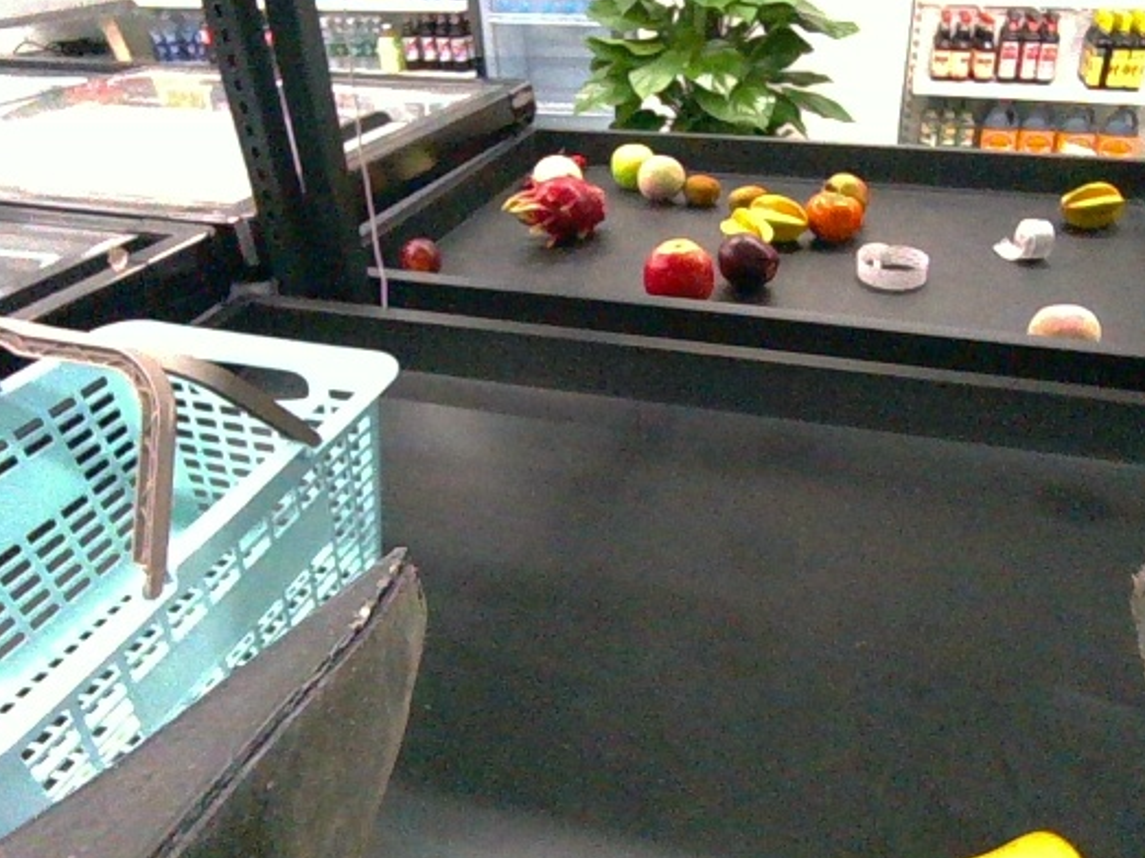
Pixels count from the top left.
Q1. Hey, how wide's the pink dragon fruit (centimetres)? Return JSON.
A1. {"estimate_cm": 12.2}

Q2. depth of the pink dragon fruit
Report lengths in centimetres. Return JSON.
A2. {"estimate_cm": 131.4}

